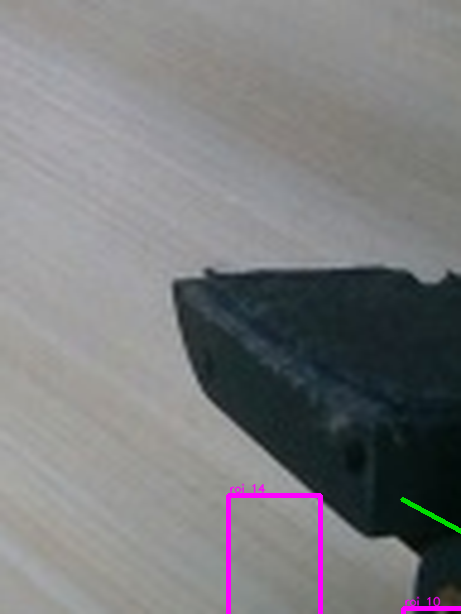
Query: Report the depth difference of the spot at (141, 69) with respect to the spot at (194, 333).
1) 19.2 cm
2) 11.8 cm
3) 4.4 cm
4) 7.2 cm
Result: 4)
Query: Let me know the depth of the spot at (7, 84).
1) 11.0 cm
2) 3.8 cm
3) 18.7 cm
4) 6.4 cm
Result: 3)
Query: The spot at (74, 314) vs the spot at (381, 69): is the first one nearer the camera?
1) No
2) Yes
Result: 1)
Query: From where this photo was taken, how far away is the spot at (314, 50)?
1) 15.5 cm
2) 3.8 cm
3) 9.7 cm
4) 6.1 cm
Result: 1)
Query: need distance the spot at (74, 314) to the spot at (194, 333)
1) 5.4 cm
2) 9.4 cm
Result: 2)
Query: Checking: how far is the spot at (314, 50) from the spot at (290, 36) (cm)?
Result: 0.5 cm
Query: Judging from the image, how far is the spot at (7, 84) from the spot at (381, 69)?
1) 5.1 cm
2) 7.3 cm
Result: 2)
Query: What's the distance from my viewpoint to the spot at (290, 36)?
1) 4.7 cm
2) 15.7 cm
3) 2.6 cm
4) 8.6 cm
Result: 2)
